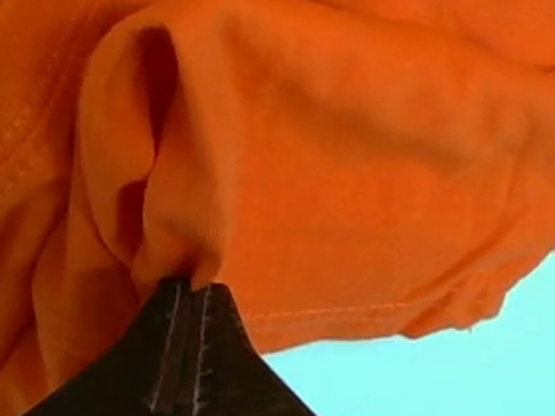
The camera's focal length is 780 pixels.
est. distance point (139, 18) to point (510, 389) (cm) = 19.1
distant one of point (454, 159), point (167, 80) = point (454, 159)
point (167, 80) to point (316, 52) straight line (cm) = 3.3
